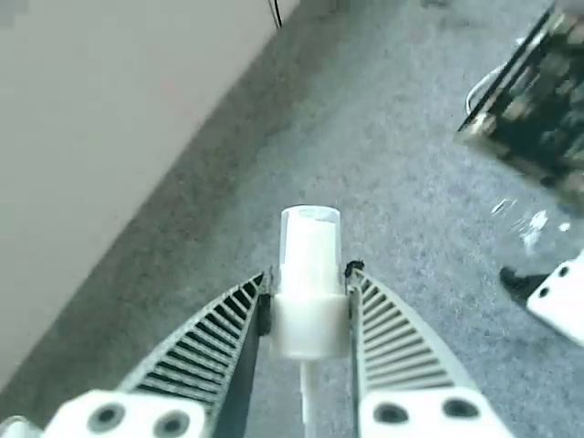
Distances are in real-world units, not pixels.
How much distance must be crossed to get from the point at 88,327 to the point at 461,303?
33.1 cm

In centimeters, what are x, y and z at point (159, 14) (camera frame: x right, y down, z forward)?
(-13.2, -20.4, 41.2)

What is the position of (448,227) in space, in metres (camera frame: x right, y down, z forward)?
(0.124, 0.007, 0.327)

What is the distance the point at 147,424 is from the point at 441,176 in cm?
32.7

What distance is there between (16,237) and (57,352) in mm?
114

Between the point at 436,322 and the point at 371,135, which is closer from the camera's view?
the point at 436,322

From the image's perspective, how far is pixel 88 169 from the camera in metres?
0.40

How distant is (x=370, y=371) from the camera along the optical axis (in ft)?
0.29

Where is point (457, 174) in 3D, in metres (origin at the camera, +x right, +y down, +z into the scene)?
(0.140, -0.037, 0.348)

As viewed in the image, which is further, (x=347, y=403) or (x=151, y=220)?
(x=151, y=220)

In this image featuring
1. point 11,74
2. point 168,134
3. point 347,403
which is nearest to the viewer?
point 347,403

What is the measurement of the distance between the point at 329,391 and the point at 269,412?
47 millimetres

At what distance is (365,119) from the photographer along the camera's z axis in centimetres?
41.5

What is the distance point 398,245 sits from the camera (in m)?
0.33

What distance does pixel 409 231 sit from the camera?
1.102ft

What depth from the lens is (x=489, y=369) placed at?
27.0 centimetres

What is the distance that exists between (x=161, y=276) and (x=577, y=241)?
331 millimetres

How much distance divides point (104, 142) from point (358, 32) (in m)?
0.31

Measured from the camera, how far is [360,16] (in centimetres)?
50.2

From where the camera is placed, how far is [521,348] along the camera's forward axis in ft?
0.89

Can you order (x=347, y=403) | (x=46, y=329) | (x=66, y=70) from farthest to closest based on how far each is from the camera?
(x=46, y=329), (x=66, y=70), (x=347, y=403)

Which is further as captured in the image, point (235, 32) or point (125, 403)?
point (235, 32)

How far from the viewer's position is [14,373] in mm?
392
